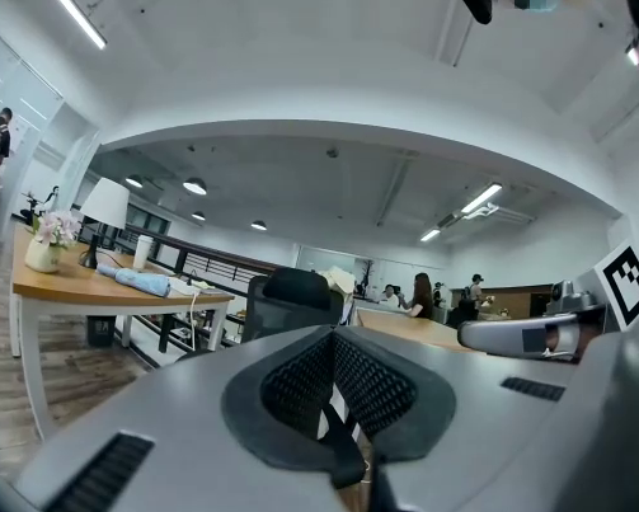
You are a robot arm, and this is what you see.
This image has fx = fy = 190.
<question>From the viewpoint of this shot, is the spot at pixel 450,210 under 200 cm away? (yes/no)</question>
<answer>No</answer>
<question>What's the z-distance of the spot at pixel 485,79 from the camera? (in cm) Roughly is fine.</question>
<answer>109</answer>
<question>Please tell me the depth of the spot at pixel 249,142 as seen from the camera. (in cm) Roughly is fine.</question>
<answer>357</answer>
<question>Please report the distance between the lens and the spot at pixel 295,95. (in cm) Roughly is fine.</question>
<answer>139</answer>
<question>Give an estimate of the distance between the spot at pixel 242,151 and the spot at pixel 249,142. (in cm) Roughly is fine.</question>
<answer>45</answer>
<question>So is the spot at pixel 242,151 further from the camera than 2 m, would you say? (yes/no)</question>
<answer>Yes</answer>
